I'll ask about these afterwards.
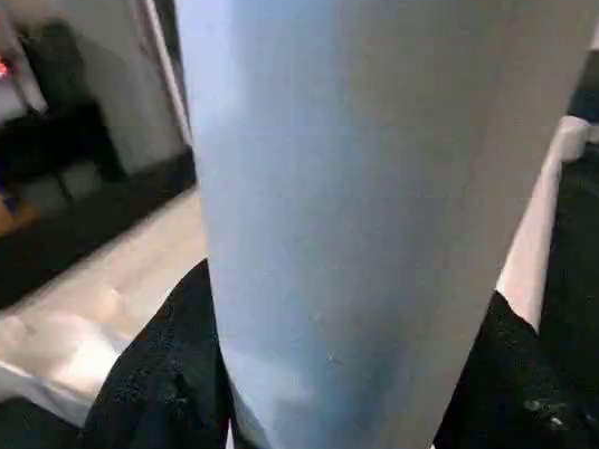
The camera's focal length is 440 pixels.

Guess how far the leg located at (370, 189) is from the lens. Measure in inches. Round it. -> Roughly 2 inches.
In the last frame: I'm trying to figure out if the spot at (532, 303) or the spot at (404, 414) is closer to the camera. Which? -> The spot at (404, 414).
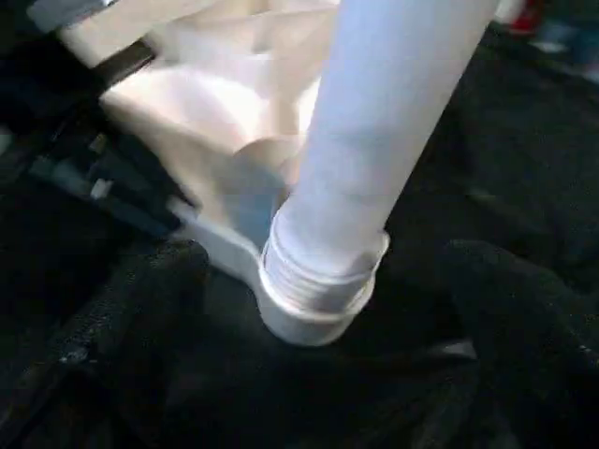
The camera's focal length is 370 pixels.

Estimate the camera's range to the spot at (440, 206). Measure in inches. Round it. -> Roughly 11 inches.
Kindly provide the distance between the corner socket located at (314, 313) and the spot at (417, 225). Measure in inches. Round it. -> Roughly 5 inches.
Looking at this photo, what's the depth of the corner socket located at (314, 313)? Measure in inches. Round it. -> Roughly 7 inches.
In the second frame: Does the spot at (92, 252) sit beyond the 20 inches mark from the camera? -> Nope.
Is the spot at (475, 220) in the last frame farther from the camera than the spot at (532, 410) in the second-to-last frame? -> Yep.
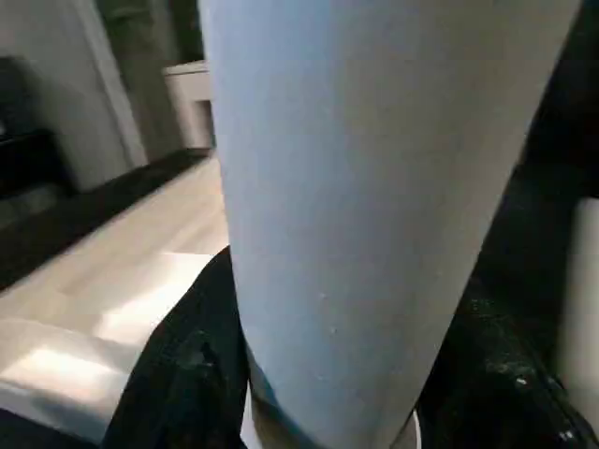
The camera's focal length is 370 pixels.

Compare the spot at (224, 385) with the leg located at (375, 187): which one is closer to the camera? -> The leg located at (375, 187).
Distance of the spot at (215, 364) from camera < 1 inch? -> Nope.
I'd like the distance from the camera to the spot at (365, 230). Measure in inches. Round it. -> Roughly 2 inches.
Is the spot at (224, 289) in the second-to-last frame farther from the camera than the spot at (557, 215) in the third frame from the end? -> Nope.
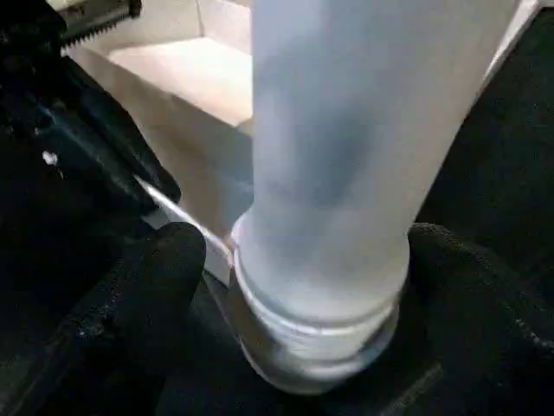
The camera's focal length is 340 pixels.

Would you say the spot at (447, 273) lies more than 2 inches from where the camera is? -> Yep.
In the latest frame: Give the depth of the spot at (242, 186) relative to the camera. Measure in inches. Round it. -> Roughly 7 inches.
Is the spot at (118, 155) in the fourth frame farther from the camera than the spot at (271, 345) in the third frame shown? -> Yep.
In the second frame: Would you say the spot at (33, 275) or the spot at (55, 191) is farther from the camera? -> The spot at (55, 191).
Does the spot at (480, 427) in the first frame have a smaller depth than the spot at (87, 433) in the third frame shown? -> Yep.
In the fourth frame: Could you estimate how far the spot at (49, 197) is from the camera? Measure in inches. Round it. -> Roughly 7 inches.
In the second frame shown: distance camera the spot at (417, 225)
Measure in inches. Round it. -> Roughly 10 inches.
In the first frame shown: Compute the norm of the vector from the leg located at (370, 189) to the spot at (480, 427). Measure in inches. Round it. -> Roughly 2 inches.
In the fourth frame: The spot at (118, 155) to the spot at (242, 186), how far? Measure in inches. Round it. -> Roughly 3 inches.
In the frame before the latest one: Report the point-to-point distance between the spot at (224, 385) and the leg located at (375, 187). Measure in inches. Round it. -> Roughly 2 inches.
